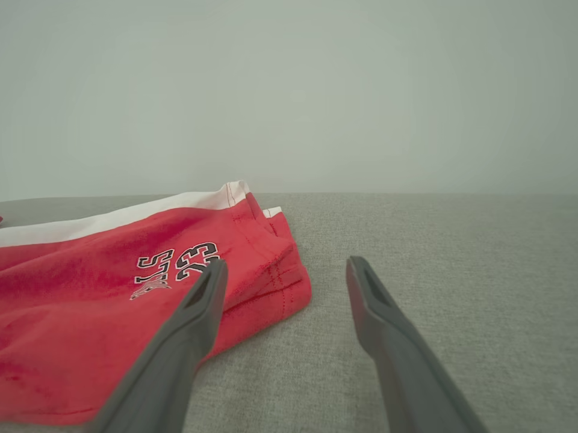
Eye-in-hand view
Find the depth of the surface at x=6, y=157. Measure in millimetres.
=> 580 mm
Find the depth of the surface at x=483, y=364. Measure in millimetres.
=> 131 mm
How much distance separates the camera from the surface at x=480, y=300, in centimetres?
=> 16.2 cm
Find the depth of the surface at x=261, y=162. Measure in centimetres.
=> 51.7 cm
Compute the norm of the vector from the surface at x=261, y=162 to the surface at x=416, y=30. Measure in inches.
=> 11.0 in
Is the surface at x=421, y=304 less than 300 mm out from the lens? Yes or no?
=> Yes
